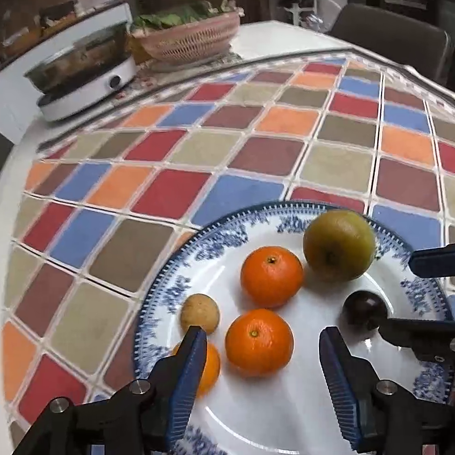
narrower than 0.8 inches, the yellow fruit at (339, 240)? no
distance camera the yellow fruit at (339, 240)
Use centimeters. 16.9 centimeters from the camera.
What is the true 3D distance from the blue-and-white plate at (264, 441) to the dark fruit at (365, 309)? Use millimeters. That's roughly 100 millimeters.
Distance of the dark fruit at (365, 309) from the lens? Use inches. Close to 6.4 inches.
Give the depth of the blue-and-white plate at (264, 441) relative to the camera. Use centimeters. About 14.5 centimeters from the camera.
